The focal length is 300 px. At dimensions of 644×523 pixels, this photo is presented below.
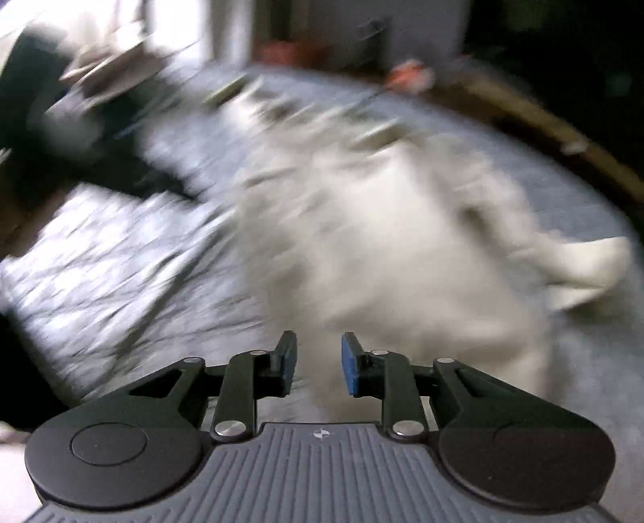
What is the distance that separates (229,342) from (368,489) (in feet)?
0.594

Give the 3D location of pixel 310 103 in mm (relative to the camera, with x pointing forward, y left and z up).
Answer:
(423, 22, 271)

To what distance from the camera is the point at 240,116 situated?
0.387 meters

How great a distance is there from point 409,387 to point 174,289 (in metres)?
0.206

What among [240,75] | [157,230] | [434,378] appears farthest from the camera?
[240,75]

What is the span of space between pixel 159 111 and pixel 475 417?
57.3cm

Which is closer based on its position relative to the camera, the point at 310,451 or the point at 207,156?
the point at 310,451

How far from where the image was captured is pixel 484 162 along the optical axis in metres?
0.372

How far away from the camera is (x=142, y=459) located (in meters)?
0.040

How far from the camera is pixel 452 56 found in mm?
860

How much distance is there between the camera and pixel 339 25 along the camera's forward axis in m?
0.918

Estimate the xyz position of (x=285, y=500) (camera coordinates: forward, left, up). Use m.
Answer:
(0.036, 0.006, -0.036)

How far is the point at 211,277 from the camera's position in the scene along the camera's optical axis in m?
0.229

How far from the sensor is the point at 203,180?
0.969ft

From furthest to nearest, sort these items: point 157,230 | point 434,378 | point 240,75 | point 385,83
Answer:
point 385,83 → point 240,75 → point 157,230 → point 434,378

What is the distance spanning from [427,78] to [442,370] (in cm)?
106.6

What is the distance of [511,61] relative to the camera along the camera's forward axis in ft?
2.057

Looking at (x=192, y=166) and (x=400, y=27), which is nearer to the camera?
(x=192, y=166)

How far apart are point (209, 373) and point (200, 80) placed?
640 mm

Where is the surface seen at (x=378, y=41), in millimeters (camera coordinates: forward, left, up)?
(813, -195, 821)

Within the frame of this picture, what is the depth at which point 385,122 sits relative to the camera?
40.5 centimetres

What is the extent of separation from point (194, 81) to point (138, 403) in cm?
66.2
